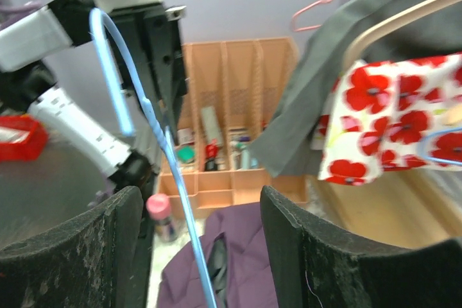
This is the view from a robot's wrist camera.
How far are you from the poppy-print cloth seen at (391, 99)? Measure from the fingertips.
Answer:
approx. 32.3cm
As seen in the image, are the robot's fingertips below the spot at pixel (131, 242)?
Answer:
no
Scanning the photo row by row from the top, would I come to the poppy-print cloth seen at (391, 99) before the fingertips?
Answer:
yes
